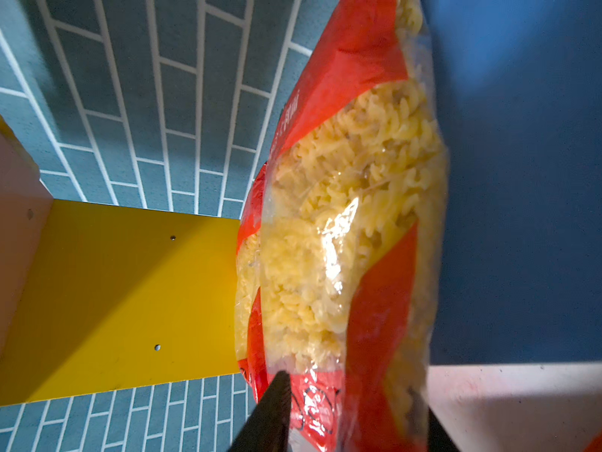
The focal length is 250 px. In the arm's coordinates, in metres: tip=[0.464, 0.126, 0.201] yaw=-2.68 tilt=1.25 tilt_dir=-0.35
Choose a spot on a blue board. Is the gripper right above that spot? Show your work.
Blue board: pixel (564, 79)
Spot straight below the gripper: (423, 370)
Offset right in the picture ≈ 0.071 m
Offset up in the picture ≈ 0.083 m
Picture right, in the arm's axes = (cos(yaw), sin(yaw)) = (cos(-2.68), sin(-2.68)) = (-0.895, -0.445)
Picture up, in the arm's axes = (-sin(yaw), cos(yaw)) = (0.445, -0.895)
Move = offset right × picture right + offset up × picture up = 0.071 × (-0.895, -0.445) + 0.083 × (0.445, -0.895) = (-0.027, -0.106) m
New position = tip + move = (0.464, 0.126) + (-0.027, -0.106) = (0.437, 0.020) m
Length of the move = √((-0.027)² + (-0.106)²) = 0.109 m
Lined up (within 0.02 m)? 0.109 ≥ 0.02, so no
